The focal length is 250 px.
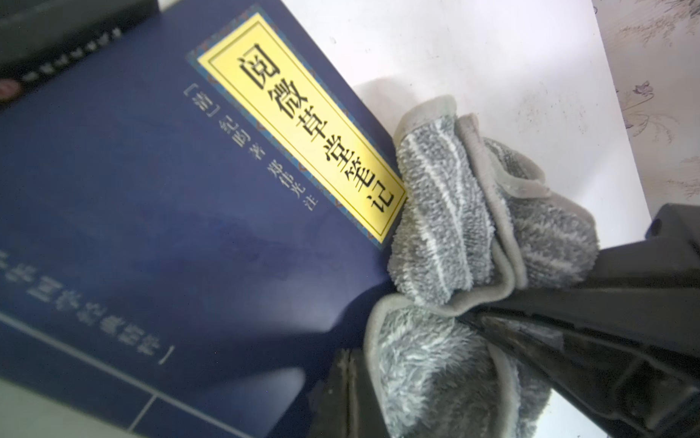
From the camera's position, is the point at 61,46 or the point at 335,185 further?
the point at 335,185

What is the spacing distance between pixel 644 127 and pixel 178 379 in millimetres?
626

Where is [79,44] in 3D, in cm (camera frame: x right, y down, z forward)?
(-7.2, -4.4, 6.7)

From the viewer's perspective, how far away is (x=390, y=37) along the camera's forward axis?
130 millimetres

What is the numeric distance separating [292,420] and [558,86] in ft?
1.06

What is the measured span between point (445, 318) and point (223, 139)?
0.12 meters

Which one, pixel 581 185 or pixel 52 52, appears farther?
pixel 581 185

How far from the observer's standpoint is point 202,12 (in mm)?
85

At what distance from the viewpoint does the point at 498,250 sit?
4.22 inches

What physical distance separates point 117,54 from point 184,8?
0.03m

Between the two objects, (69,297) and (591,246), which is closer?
(69,297)

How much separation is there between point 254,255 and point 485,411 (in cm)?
11.9

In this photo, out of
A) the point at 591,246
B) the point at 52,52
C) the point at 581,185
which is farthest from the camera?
the point at 581,185

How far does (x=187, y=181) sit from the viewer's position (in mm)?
79

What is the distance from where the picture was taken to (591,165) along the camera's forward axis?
0.885 feet

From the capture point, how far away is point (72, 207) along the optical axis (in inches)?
2.58

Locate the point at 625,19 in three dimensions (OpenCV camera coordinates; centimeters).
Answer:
(40.0, -27.1, 36.6)

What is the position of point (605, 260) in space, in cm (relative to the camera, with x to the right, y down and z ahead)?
(10.7, 1.6, 10.6)

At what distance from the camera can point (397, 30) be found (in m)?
0.13

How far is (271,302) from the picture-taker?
8.9cm

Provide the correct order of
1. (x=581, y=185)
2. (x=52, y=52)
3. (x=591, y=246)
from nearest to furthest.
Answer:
1. (x=52, y=52)
2. (x=591, y=246)
3. (x=581, y=185)

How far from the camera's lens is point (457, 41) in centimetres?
16.1

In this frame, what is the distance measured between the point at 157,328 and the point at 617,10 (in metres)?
0.62
